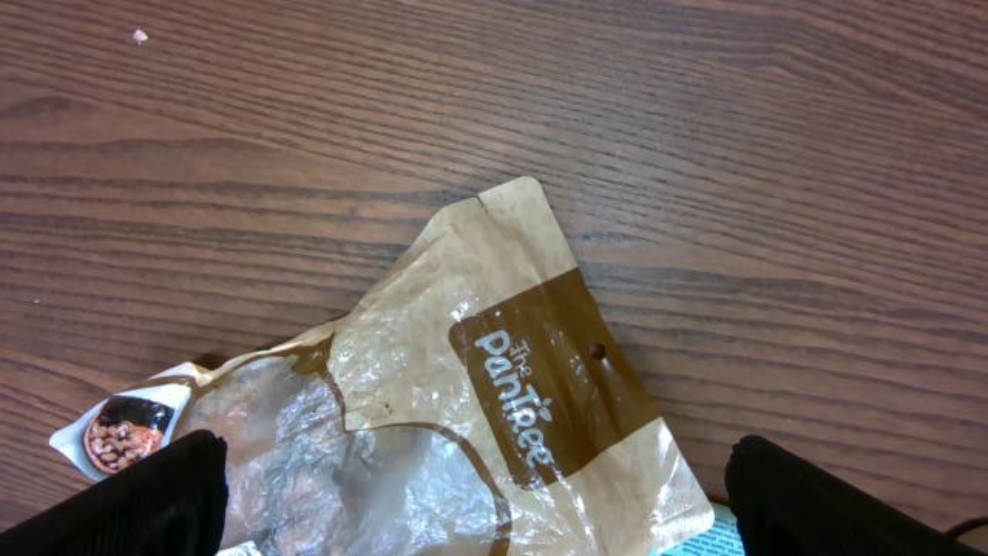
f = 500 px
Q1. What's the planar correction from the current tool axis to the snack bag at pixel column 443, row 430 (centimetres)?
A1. Left 1.8 cm and down 6.5 cm

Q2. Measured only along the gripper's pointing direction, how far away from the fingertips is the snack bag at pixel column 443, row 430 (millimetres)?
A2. 81 mm

